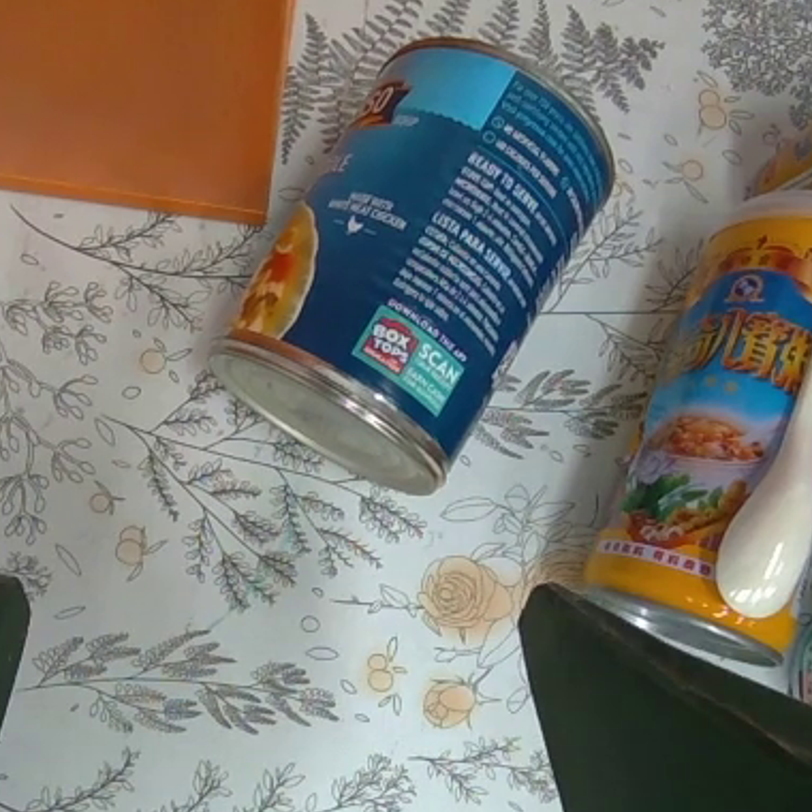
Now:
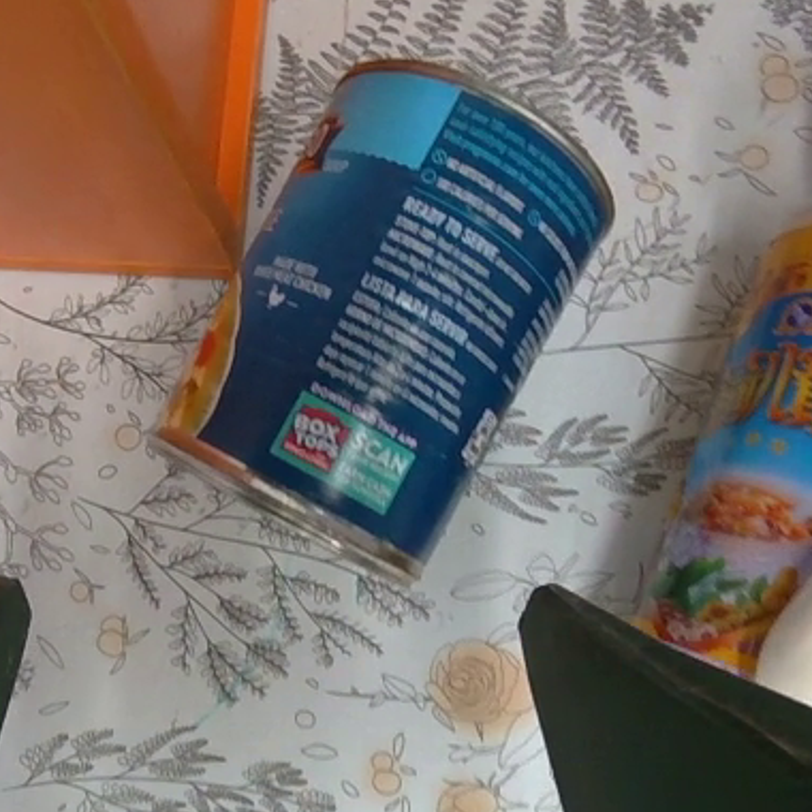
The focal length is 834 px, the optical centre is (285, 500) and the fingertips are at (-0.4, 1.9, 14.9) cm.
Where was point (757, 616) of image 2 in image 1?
[715, 518]
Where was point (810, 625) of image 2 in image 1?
[758, 525]
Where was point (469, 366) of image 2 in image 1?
[508, 299]
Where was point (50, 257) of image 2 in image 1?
[84, 185]
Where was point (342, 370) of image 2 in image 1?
[415, 290]
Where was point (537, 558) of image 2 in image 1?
[513, 488]
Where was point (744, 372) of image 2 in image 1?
[699, 332]
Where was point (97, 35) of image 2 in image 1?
out of view
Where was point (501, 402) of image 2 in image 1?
[521, 337]
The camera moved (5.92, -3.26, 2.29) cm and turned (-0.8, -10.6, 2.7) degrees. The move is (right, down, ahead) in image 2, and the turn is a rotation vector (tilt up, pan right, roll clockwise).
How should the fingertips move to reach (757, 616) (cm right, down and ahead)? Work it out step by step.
Same point in image 1: (715, 518)
Lens distortion: small
Without the rotation = (715, 518) rotated by (0.8, 10.6, -2.7) degrees = (934, 481)
Shift in x = 934 - 757 = 177 px
Pixels from centre = 934 - 285 = 649 px
Depth = (focal length · move right - pixels from centre · move ahead) / shift = (834 · 5.92 - 649 · 2.29) / 177 = (4937.28 - 1486.21) / 177 = 3451.07 / 177 = 19.5 cm
Right of the camera ≈ 11.2 cm
Down from the camera ≈ 2.7 cm
Offset = (right, down, depth) - fingertips = (11.2, 2.7, 19.5) - (-0.4, 1.9, 14.9) = (11.6, 0.8, 4.6) cm
Between the fingers? no
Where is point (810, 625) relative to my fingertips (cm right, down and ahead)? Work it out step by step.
Same point in image 1: (758, 525)
Lens distortion: small
Without the rotation = (758, 525) rotated by (0.8, 10.6, -2.7) degrees = (989, 487)
Shift in x = 989 - 810 = 179 px
Pixels from centre = 989 - 285 = 704 px
Depth = (focal length · move right - pixels from centre · move ahead) / shift = (834 · 5.92 - 704 · 2.29) / 179 = (4937.28 - 1612.16) / 179 = 3325.12 / 179 = 18.6 cm
Right of the camera ≈ 11.9 cm
Down from the camera ≈ 2.8 cm
Offset = (right, down, depth) - fingertips = (11.9, 2.8, 18.6) - (-0.4, 1.9, 14.9) = (12.3, 0.9, 3.7) cm
Between the fingers? no
